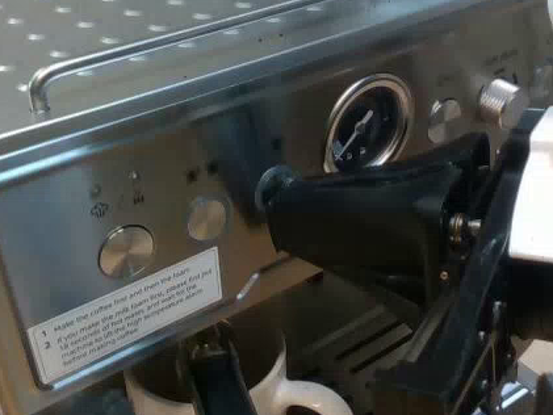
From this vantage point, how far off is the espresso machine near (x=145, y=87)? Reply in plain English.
The espresso machine near (x=145, y=87) lies at roughly 9.5 inches from the camera.
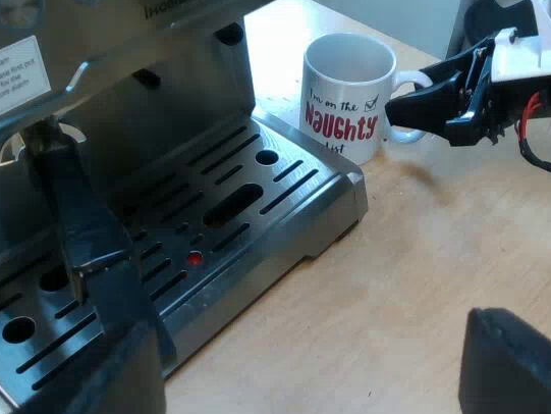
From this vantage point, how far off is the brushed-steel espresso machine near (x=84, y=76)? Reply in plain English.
The brushed-steel espresso machine near (x=84, y=76) lies at roughly 10.1 inches from the camera.
